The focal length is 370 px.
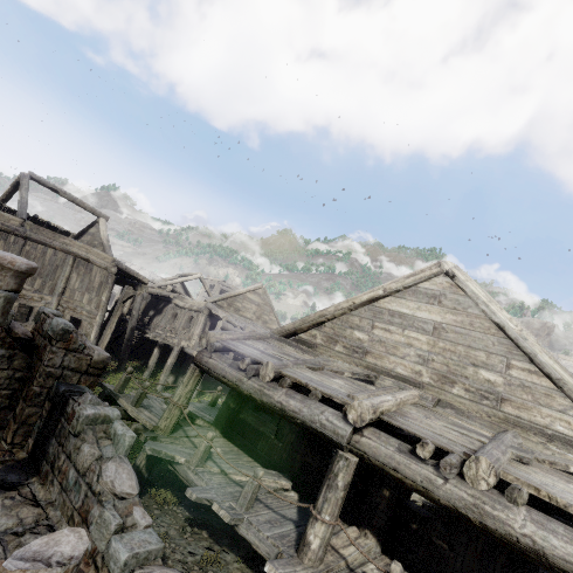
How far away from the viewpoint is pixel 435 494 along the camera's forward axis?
18.3 ft

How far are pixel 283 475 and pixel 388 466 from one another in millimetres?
3513

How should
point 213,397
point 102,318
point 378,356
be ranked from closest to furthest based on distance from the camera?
point 378,356
point 213,397
point 102,318

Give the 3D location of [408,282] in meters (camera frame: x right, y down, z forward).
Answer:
(2.97, -0.08, 9.38)

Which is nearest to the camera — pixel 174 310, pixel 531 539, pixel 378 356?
pixel 531 539

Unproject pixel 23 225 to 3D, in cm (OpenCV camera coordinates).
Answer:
(-1255, -289, 1709)

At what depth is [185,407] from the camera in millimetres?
9104

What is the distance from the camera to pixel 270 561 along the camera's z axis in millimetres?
5619

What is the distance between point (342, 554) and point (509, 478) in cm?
313

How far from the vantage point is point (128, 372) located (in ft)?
34.9

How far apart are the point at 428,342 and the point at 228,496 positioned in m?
5.39

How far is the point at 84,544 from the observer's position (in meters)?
2.80

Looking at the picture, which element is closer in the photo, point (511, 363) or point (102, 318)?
point (511, 363)

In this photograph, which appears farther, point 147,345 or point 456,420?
point 147,345

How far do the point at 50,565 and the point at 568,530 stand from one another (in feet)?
18.7

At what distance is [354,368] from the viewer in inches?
363

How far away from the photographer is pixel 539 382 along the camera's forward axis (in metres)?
7.32

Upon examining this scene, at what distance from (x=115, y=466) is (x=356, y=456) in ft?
13.8

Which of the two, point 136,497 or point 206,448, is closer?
point 136,497

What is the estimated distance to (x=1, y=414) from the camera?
748 centimetres

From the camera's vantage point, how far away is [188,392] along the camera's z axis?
9146 mm

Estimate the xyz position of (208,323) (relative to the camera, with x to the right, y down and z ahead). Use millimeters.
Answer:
(-5455, 2614, 25728)

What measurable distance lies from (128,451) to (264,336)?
4901 mm
